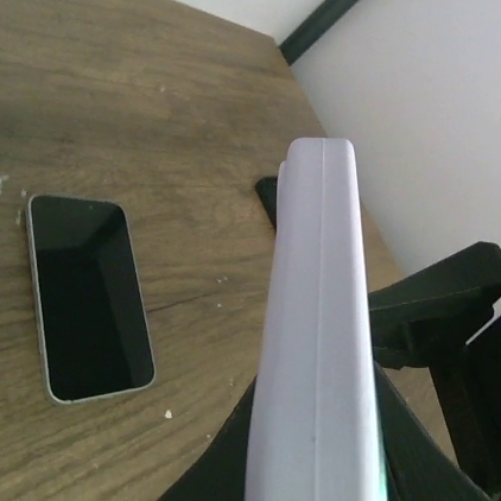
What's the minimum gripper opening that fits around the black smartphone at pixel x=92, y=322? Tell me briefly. About 0.070 m, judging by the image.
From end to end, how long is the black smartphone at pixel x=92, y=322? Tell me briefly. Maybe 0.144 m.
